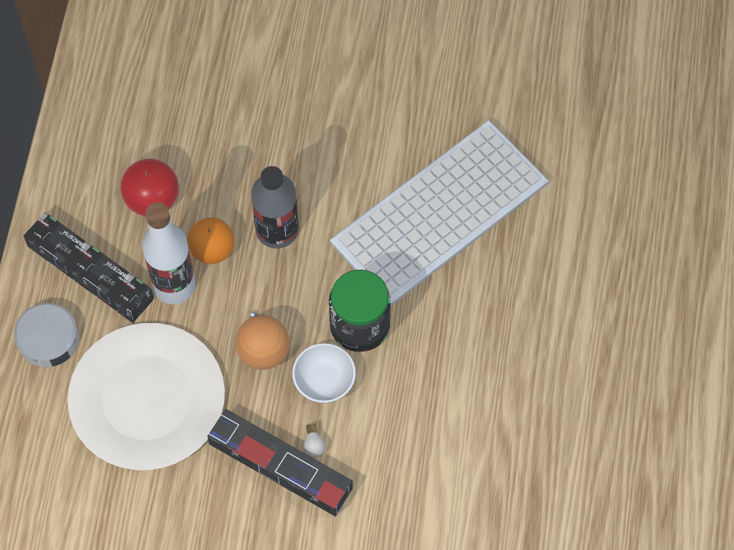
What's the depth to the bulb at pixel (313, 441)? around 2.43 m
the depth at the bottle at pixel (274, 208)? around 2.47 m
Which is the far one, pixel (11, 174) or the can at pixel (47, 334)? pixel (11, 174)
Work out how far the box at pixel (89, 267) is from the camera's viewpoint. around 2.52 m
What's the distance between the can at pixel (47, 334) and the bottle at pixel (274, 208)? around 0.36 m
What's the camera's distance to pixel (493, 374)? around 2.50 m
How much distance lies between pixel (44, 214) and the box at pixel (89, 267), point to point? around 0.11 m
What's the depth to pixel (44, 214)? around 2.55 m
